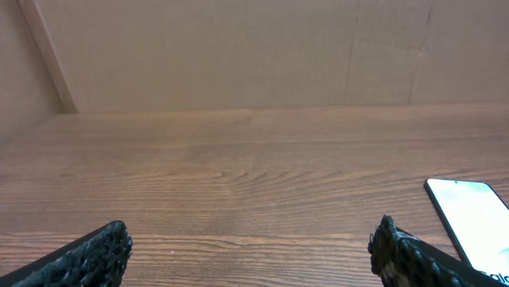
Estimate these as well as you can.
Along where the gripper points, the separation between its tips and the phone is 16.7cm.
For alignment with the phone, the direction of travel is right.
